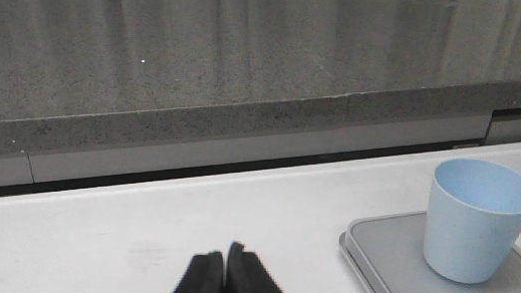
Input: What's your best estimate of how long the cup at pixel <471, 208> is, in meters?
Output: 0.100 m
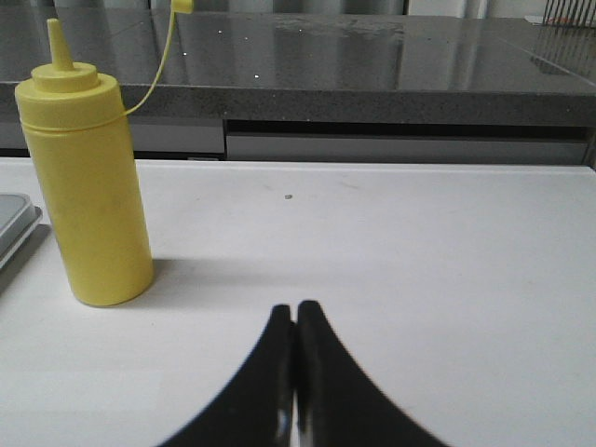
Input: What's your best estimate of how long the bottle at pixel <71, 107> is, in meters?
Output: 0.196 m
